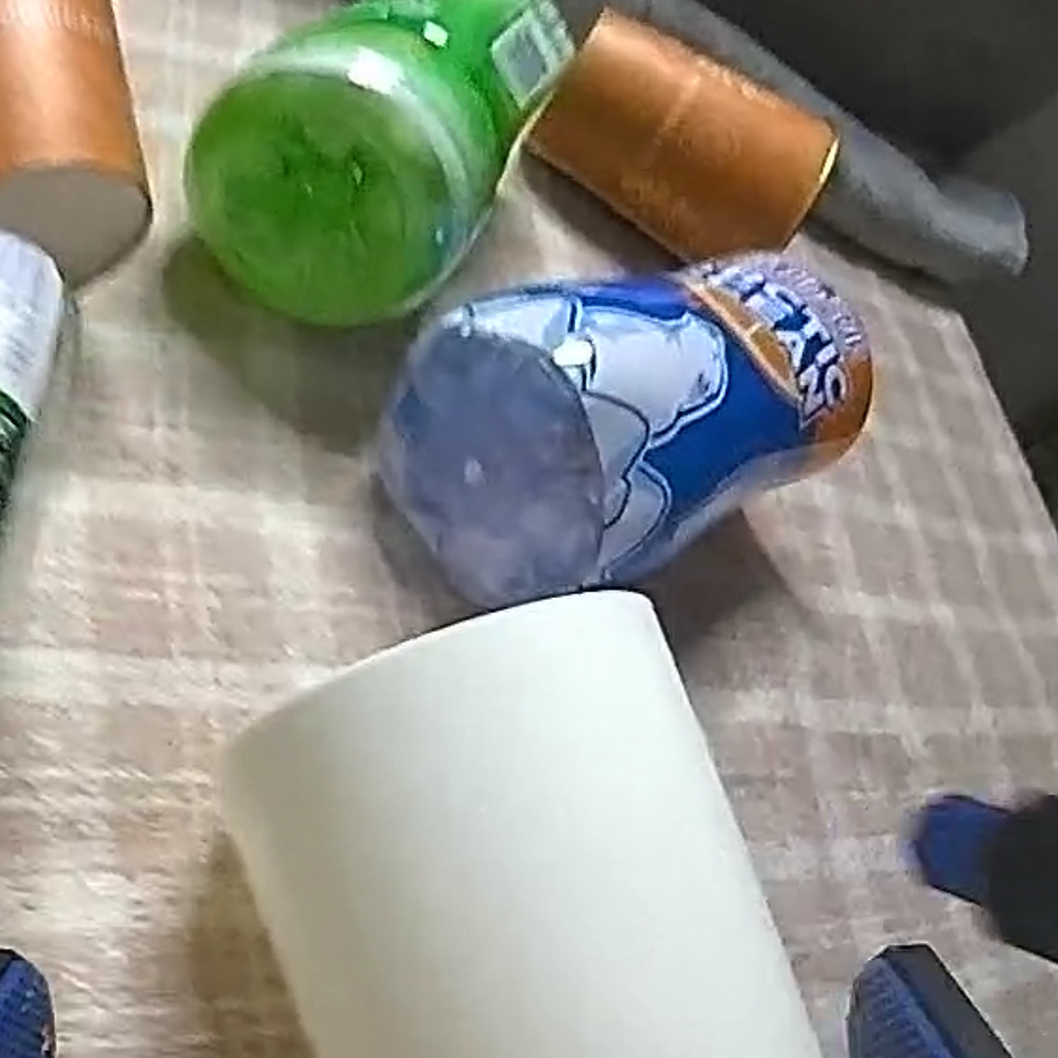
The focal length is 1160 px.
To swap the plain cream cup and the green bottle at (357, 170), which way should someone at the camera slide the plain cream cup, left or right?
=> Left
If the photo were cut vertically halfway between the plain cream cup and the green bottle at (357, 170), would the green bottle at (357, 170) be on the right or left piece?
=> Left
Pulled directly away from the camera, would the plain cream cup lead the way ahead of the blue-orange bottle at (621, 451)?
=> No
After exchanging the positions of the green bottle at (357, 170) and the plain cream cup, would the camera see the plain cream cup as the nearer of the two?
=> No
